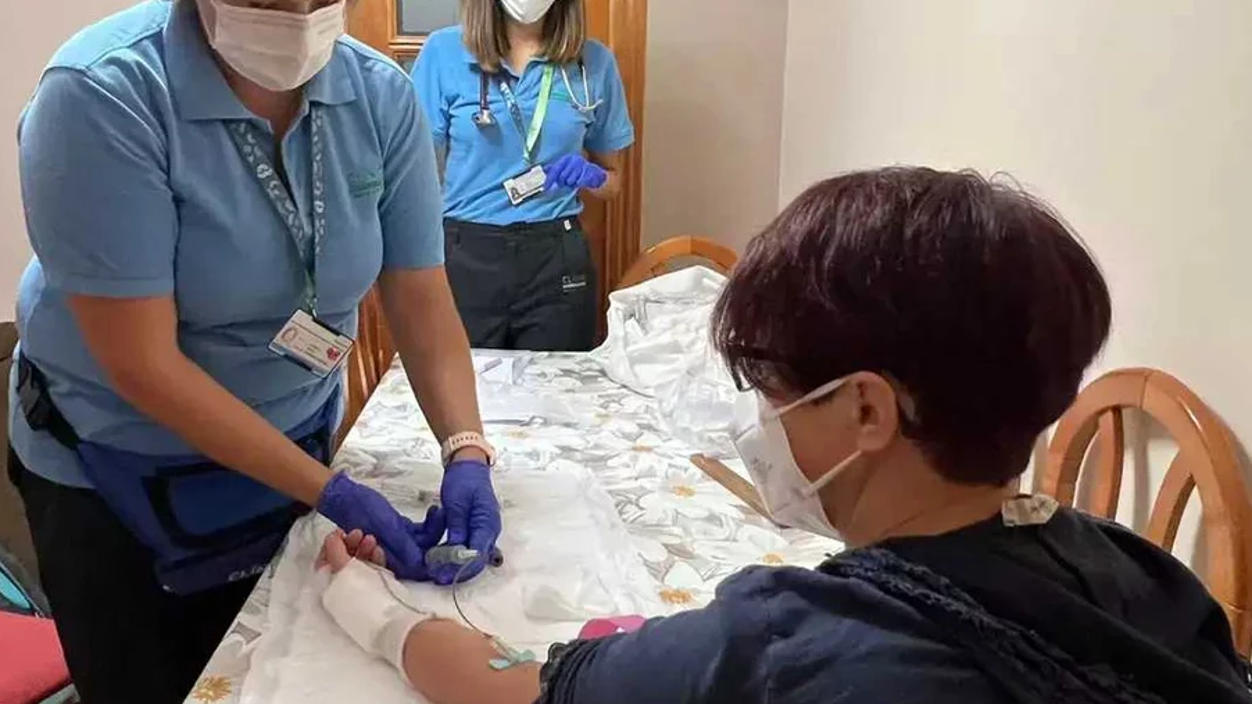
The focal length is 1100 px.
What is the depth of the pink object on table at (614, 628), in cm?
96.9
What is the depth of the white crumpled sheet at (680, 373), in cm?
187.1
